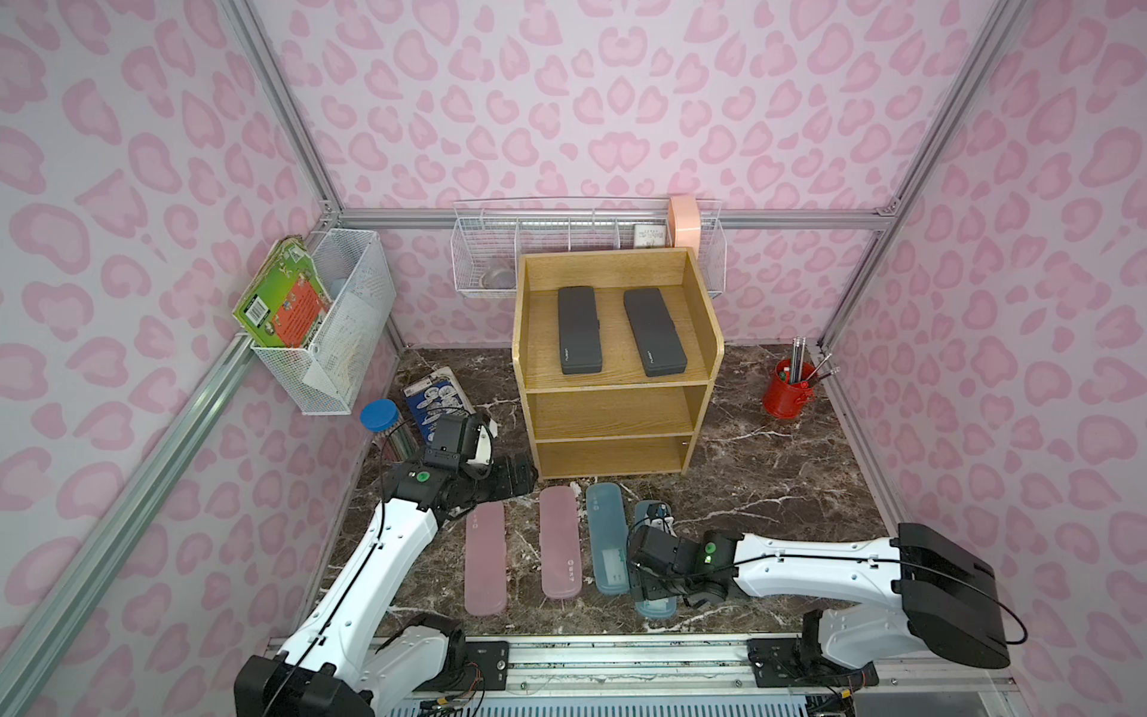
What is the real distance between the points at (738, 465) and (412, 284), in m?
0.901
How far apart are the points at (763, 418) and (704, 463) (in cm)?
20.6
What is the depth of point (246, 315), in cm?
65.7
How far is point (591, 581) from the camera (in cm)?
83.8
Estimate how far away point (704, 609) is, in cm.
80.8
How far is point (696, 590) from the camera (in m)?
0.594
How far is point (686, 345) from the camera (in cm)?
78.3
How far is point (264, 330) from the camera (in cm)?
69.3
